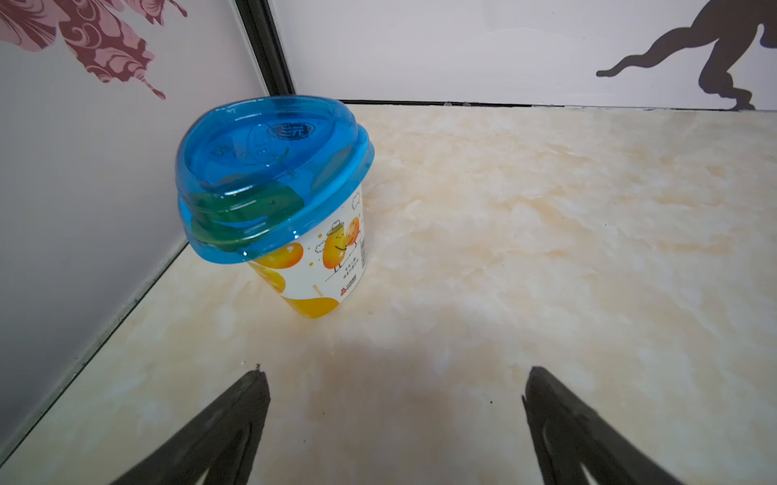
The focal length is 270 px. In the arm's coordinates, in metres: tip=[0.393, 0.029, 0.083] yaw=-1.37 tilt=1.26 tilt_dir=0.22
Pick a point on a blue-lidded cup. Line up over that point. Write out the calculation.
Blue-lidded cup: at (273, 185)
Going straight down, the gripper lands at: (398, 434)
Offset right in the picture ≈ -0.047 m
Offset up in the picture ≈ 0.062 m
Picture right, in the arm's axes = (cos(yaw), sin(yaw)) = (cos(-1.37), sin(-1.37)) = (0.199, -0.980)
Picture up, in the arm's axes = (-sin(yaw), cos(yaw)) = (0.980, 0.199)
Move = offset right × picture right + offset up × picture up = -0.047 × (0.199, -0.980) + 0.062 × (0.980, 0.199) = (0.051, 0.058) m
Target = tip + move = (0.393, 0.029) + (0.051, 0.058) = (0.444, 0.087) m
Distance to move = √(0.051² + 0.058²) = 0.077 m
Lined up already (within 0.02 m)? 0.077 ≥ 0.02, so no
